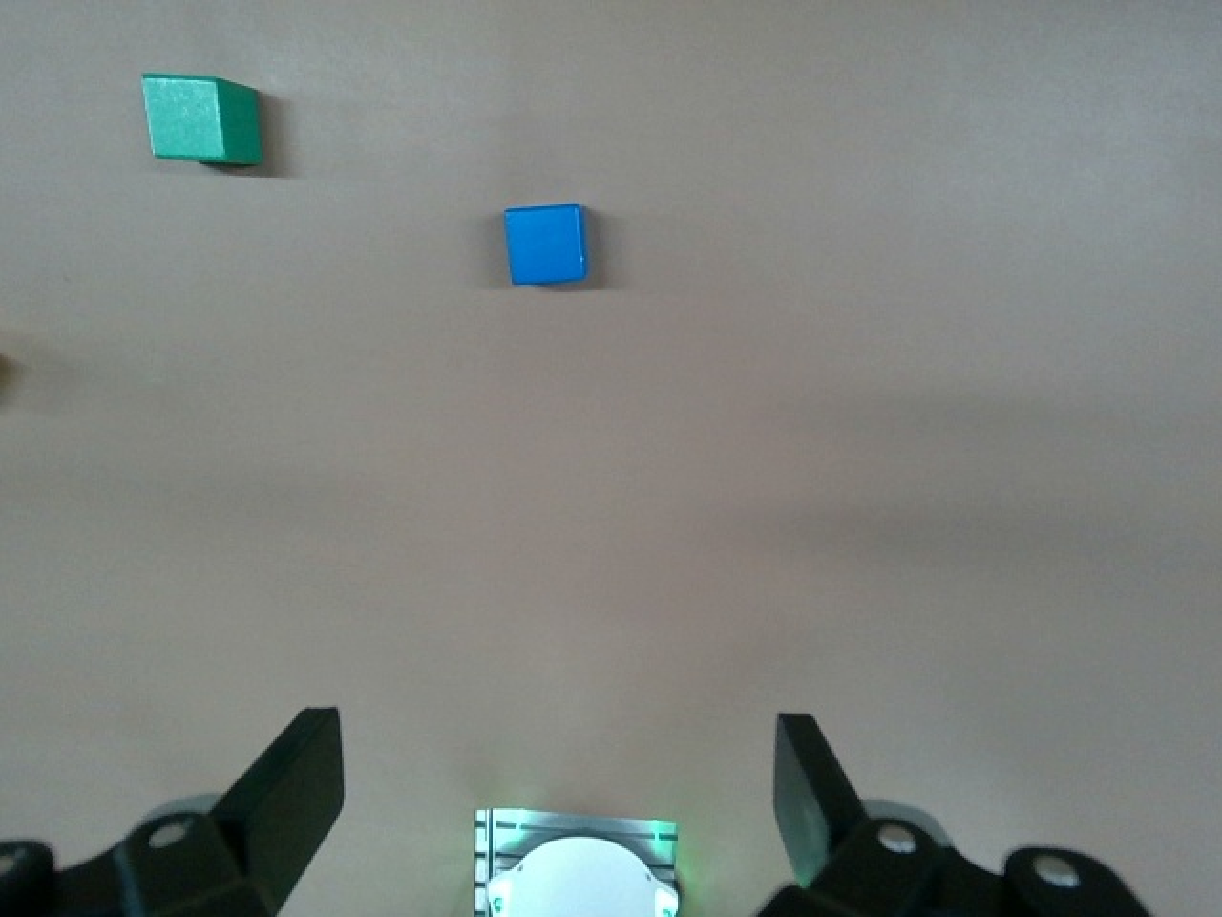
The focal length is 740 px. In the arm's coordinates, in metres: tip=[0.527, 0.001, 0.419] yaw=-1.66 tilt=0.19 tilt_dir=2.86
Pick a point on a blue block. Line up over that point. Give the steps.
Blue block: pixel (545, 237)
Where the gripper would land: (615, 374)
Error right in the image ≈ -0.045 m
Error up in the image ≈ 0.101 m
Image right, in the arm's axes = (cos(yaw), sin(yaw)) = (cos(-1.66), sin(-1.66)) = (-0.089, -0.996)
Image up, in the arm's axes = (-sin(yaw), cos(yaw)) = (0.996, -0.089)
Move = error right · image right + error up · image up = -0.045 · (-0.089, -0.996) + 0.101 · (0.996, -0.089) = (0.105, 0.036) m
Goal = tip + move = (0.527, 0.001) + (0.105, 0.036) = (0.632, 0.037) m
Length of the move = √(0.105² + 0.036²) = 0.111 m
Lined up before moving (within 0.02 m)? 0.111 ≥ 0.02, so no
